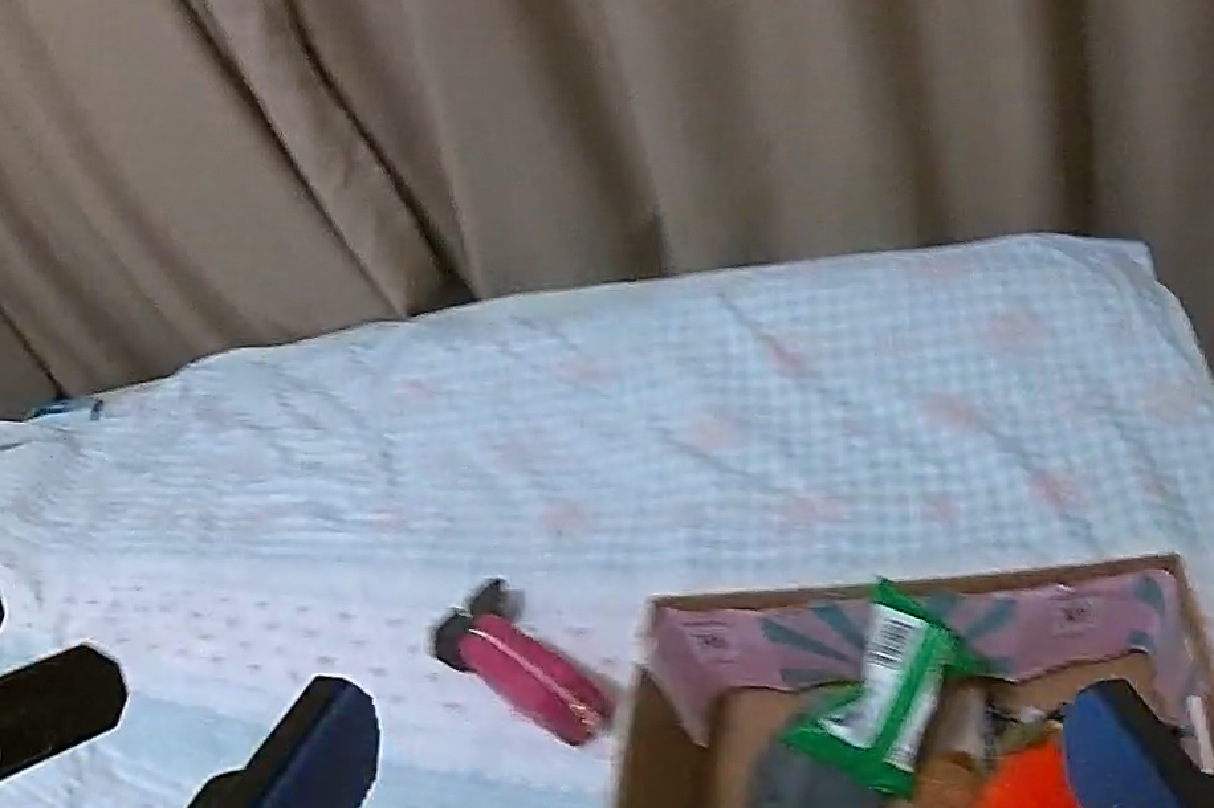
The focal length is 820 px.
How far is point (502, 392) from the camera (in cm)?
80.6
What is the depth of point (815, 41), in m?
0.72
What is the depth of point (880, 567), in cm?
57.1
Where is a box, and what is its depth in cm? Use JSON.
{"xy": [730, 664], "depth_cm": 50.2}
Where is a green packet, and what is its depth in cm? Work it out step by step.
Pixel: (863, 730)
Endpoints: (841, 770), (936, 618)
Apparent size = sqrt((936 - 841)**2 + (770 - 618)**2) = 179 px
True size ~ 9.3 cm
Depth = focal length * true size / apparent size = 820 * 9.3 / 179 = 42.6 cm
